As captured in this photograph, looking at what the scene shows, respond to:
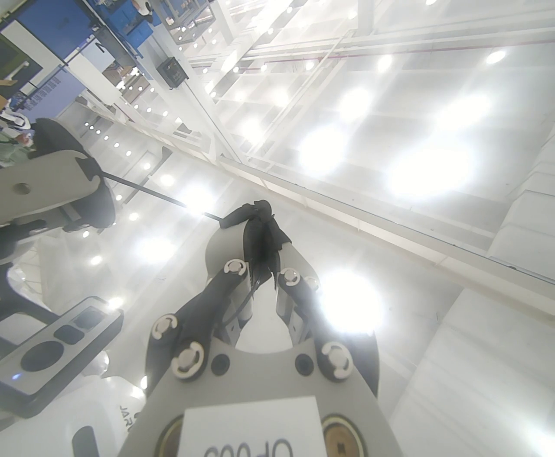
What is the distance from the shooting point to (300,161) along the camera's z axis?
4961mm

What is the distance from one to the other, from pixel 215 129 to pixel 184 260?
12.404ft

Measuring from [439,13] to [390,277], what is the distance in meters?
5.279

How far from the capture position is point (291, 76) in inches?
207.32

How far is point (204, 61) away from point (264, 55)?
1.752 m

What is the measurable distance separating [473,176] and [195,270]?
5922 mm

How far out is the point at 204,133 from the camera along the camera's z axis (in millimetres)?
5746

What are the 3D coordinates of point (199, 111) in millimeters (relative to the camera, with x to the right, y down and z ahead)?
(-1846, -3161, 5269)

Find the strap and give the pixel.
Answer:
[152,193]

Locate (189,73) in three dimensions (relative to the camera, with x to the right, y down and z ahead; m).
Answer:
(-1.860, -3.678, 4.628)

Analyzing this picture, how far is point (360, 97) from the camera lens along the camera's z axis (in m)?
4.288

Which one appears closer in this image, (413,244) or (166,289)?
(413,244)

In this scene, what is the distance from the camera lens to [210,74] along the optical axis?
573.8 cm

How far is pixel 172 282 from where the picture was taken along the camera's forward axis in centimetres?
487.8

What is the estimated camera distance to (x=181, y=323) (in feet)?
0.233

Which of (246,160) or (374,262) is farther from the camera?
(246,160)

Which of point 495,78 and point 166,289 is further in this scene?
point 166,289

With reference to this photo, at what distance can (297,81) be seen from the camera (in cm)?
518.6
